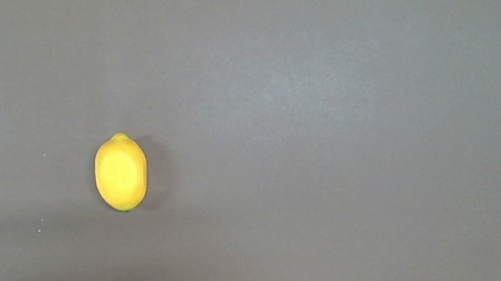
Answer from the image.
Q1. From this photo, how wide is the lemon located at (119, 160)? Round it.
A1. About 0.06 meters.

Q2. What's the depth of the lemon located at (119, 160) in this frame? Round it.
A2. About 0.53 meters.

